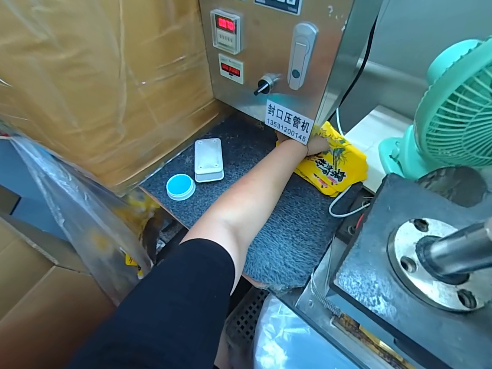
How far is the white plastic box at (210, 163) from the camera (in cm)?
52.0
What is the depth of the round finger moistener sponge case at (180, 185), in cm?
48.1
